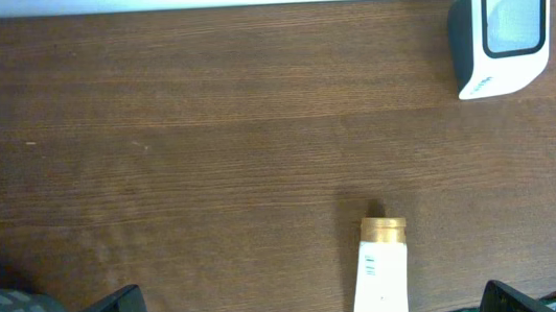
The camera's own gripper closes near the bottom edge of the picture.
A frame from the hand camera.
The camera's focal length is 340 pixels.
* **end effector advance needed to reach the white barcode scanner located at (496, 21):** 13.0 in
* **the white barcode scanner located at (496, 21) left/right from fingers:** 7.7 in right
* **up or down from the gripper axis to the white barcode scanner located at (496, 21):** up
